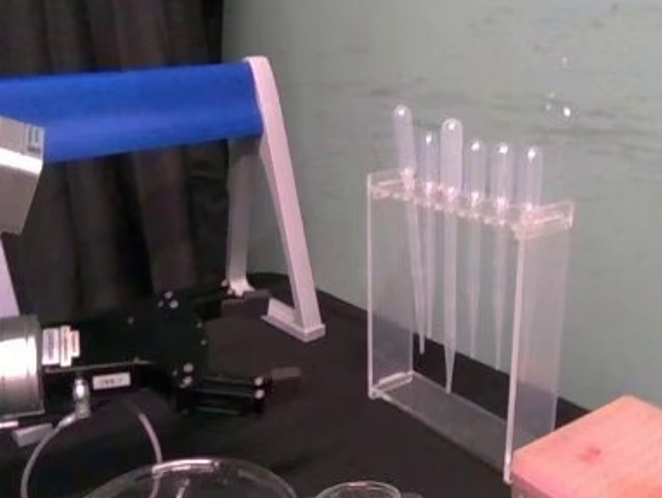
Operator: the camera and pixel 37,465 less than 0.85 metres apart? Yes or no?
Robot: Yes
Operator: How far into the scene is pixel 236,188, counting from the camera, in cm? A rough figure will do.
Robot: About 74 centimetres
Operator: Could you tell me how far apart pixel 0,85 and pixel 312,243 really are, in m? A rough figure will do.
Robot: About 0.85 metres
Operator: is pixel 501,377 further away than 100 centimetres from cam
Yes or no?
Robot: No
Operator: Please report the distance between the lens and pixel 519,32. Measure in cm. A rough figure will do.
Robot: About 85 centimetres
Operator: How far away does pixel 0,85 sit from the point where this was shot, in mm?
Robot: About 526 millimetres
